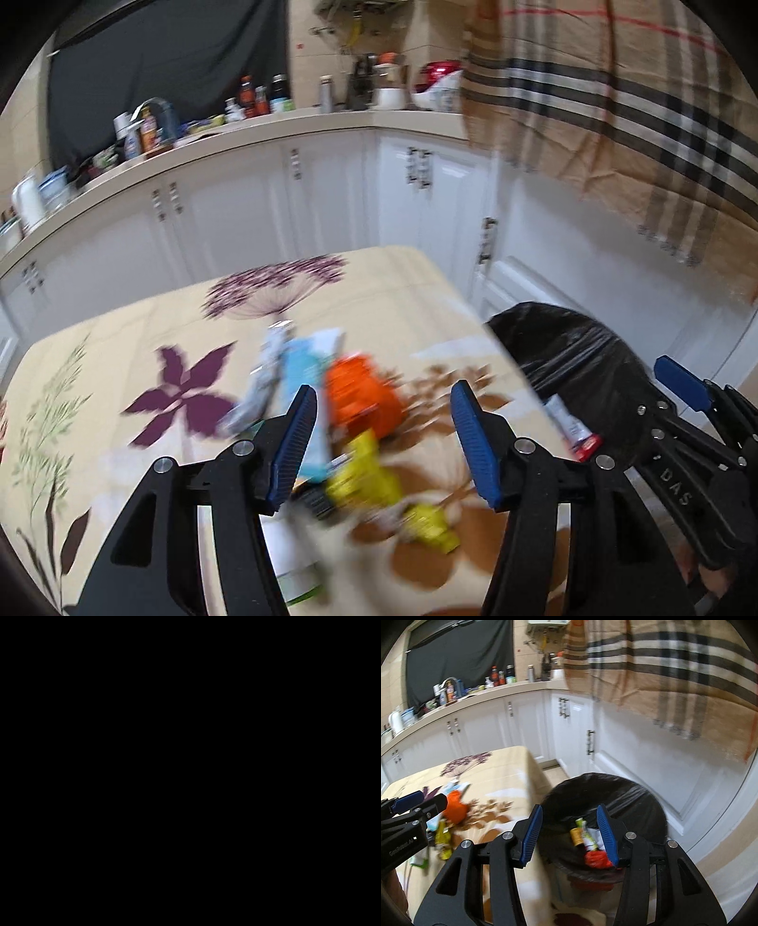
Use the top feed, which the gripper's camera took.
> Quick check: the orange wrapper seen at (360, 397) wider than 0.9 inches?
Yes.
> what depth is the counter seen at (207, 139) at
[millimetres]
661 millimetres.
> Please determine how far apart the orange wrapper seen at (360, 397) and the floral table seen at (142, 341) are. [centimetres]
26.9 centimetres.
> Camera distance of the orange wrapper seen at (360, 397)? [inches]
6.3 inches.
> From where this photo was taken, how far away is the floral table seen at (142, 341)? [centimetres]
24.1 centimetres.
